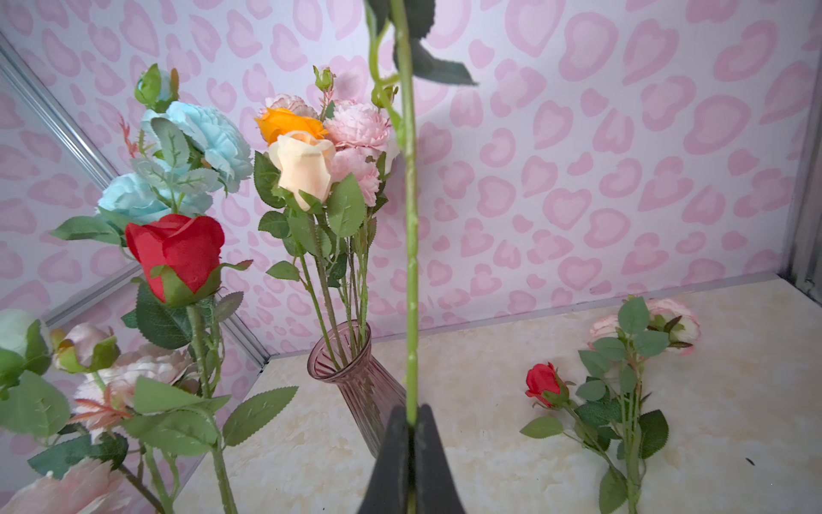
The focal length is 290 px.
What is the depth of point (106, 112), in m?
0.596
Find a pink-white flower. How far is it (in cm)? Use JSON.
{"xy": [87, 493], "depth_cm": 17.7}
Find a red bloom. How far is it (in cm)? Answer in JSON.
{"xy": [178, 241], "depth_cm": 18.7}
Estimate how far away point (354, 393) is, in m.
0.398
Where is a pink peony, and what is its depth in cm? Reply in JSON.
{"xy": [358, 125], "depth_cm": 30.3}
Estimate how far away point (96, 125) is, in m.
0.615
